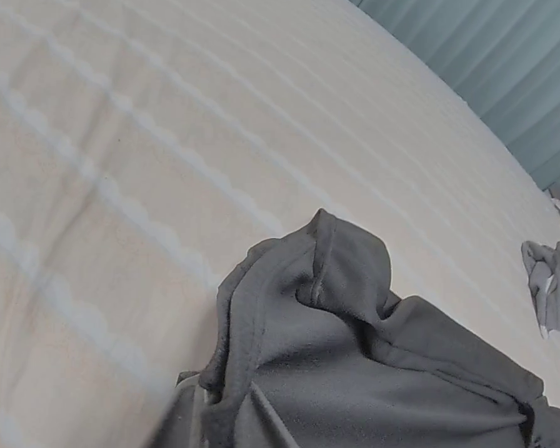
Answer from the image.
What's the depth of the point at (417,10) in this frame? (Unit: inches) Use a full sentence.
The estimated depth of the point at (417,10) from the camera is 49.9 in.
Now find how far the point at (3,387) is from the point at (109,308). (Unit: inches) Use a full sentence.
The Euclidean distance from the point at (109,308) to the point at (3,387) measures 3.0 in.
what is distance of the point at (436,372) to the camera
(Unit: inches) Use a full sentence.
Along the camera's viewing axis, the point at (436,372) is 10.2 in out.
From the camera, how far is the point at (204,118)? (Unit: inches) Use a full sentence.
The range from the camera to the point at (204,118) is 11.7 in.
depth from camera for the point at (109,308)
(Unit: inches) Use a full sentence.
In camera coordinates, the point at (109,308) has a depth of 6.7 in.
Where along the depth axis is the point at (222,15), counting from the camera? (Unit: inches) Use a full sentence.
The depth of the point at (222,15) is 17.6 in.
Camera-to-point at (3,387) range? (Unit: inches) Use a full sentence.
From where the picture was taken, the point at (3,387) is about 4.7 in away.
